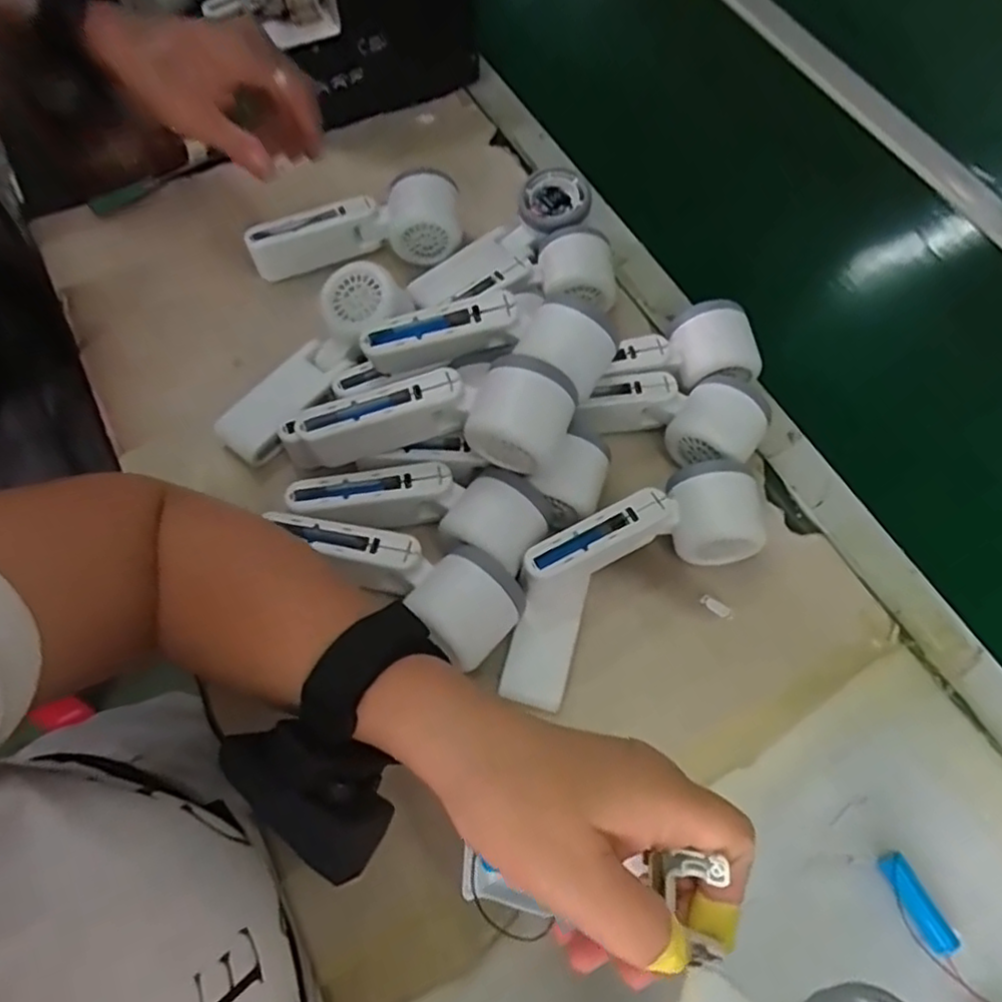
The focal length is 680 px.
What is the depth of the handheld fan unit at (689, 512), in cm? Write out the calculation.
Endpoints: (527, 553), (766, 533)
Actual span: about 16.0 cm
Span in pixels = sqrt((766 - 527)^2 + (553 - 533)^2) = 240 px
Distance = focal length * actual span / span in pixels = 680 * 16.0 / 240 = 45.3 cm
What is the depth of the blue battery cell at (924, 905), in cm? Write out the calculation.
Endpoints: (883, 854), (951, 956)
Actual span: about 6.9 cm
Span in pixels = sqrt((951 - 883)^2 + (956 - 854)^2) = 123 px
Distance = focal length * actual span / span in pixels = 680 * 6.9 / 123 = 38.1 cm
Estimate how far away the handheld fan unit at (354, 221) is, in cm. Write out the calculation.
Endpoints: (258, 272), (458, 202)
Actual span: about 17.3 cm
Span in pixels = sqrt((458 - 258)^2 + (272 - 202)^2) = 212 px
Distance = focal length * actual span / span in pixels = 680 * 17.3 / 212 = 55.5 cm
